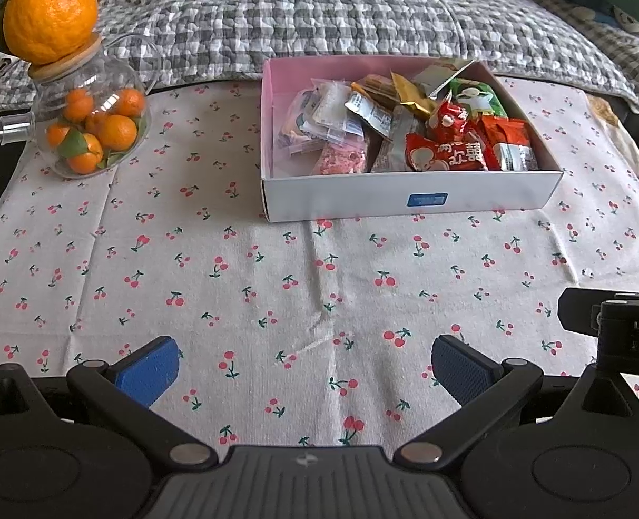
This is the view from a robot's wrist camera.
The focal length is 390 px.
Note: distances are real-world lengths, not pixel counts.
How far is it from the point at x=123, y=167 over to the point at x=134, y=186?

3.7 cm

What's the camera depth reading for the point at x=363, y=104?

31.3 cm

From where this photo was taken, how far away is the point at x=134, y=186?

34.0 cm

What's the depth to the point at x=132, y=72?

36.3 cm

Could you figure out which of the point at x=391, y=408 and the point at x=74, y=139 is farther away?

the point at x=74, y=139

Less than 80 cm from the camera: is that where the point at x=123, y=167 is? Return a boolean.

true

Based on this photo, what's the distance between the point at x=132, y=72 and the point at x=363, y=104?

26.0 cm

